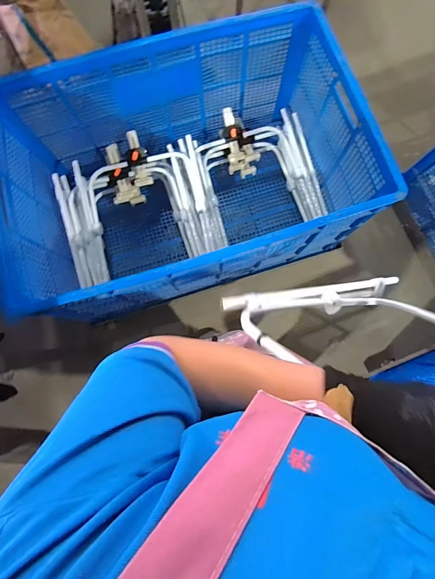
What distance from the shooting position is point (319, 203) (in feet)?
4.223

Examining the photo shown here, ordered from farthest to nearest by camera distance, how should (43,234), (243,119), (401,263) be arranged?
1. (401,263)
2. (243,119)
3. (43,234)

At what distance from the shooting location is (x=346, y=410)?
28.8cm

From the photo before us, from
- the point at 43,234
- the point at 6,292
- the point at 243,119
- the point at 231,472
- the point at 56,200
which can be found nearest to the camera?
the point at 231,472

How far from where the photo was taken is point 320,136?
1.175 meters

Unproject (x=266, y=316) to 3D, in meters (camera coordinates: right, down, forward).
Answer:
(0.208, 0.107, 1.387)

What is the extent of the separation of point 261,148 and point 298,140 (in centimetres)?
17.6

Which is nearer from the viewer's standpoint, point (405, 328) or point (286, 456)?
point (286, 456)

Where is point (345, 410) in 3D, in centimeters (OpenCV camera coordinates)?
(11.0, 10.1, 28.8)

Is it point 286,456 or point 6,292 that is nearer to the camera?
point 286,456

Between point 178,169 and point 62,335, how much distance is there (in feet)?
2.681

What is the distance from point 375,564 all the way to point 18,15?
198.0 centimetres

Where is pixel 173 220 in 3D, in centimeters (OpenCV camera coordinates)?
(-19.0, -30.6, 138.7)

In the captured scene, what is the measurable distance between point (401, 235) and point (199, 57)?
3.841ft

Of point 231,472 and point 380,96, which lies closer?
point 231,472

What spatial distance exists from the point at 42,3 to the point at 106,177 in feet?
2.892

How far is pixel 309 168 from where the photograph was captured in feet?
4.214

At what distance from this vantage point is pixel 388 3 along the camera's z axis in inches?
65.72

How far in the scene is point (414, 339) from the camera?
4.369 ft

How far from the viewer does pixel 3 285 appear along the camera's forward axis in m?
0.778

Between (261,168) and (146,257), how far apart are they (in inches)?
25.87

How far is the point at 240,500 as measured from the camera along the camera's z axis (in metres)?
0.183

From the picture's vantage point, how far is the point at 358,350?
56.19 inches
